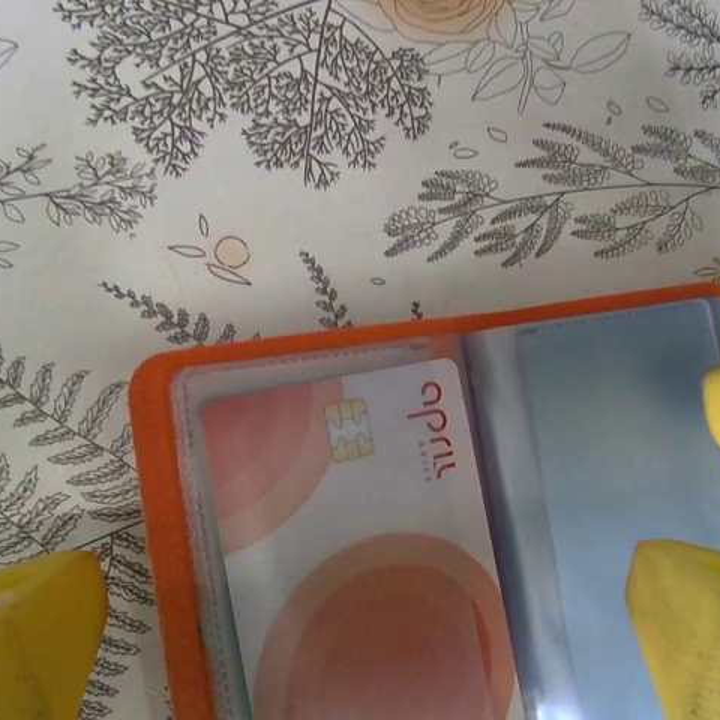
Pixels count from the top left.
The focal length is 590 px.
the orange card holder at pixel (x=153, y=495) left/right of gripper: Left.
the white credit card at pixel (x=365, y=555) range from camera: 4 inches.
